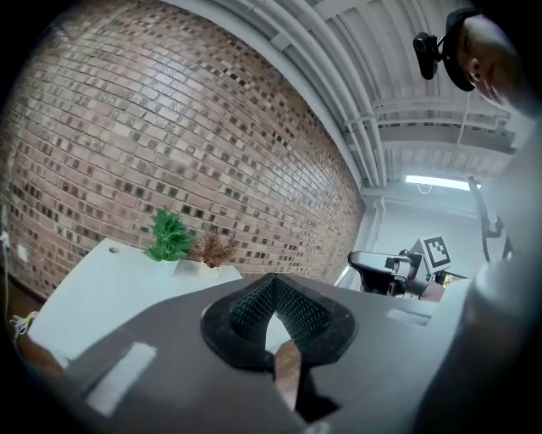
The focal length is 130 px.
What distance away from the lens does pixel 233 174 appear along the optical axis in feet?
2.454

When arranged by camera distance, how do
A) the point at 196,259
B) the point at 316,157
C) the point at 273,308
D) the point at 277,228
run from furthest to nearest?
1. the point at 316,157
2. the point at 277,228
3. the point at 196,259
4. the point at 273,308

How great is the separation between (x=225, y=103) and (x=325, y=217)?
5.006 ft

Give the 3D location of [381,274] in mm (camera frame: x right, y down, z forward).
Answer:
(182, 99, 165)

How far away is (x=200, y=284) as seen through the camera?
510 mm

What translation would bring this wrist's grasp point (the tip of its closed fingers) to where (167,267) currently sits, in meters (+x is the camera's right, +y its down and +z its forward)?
(-0.440, 0.162, 0.305)

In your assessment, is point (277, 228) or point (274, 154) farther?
point (277, 228)

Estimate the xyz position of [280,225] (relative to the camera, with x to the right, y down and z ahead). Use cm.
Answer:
(6.8, 8.5, 108.0)

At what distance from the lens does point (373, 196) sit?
7.575 ft

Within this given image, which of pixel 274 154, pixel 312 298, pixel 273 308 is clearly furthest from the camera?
pixel 274 154

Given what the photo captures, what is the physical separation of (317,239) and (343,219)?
82.0 centimetres

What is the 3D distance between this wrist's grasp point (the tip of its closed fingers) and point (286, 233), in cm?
104.9

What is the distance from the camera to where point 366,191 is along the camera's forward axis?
2.333 m

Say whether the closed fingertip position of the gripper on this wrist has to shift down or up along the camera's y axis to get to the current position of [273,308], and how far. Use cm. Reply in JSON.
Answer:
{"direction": "down", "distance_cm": 2.9}

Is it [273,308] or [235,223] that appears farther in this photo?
[235,223]

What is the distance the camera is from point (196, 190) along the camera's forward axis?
2.074ft

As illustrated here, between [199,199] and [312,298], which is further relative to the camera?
[199,199]

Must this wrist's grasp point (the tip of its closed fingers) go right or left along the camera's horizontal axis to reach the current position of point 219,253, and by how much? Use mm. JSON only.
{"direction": "left", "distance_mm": 258}

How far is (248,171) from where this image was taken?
80.8 centimetres

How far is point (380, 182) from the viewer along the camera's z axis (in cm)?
206.6

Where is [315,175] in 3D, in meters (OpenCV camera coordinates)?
(0.446, -0.419, 1.267)

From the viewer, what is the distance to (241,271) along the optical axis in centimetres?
91.6

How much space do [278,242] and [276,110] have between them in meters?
1.097

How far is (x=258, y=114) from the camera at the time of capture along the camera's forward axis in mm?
759

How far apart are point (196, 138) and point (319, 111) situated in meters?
1.320

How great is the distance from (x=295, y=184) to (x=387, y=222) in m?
2.676

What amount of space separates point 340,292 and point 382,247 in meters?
3.224
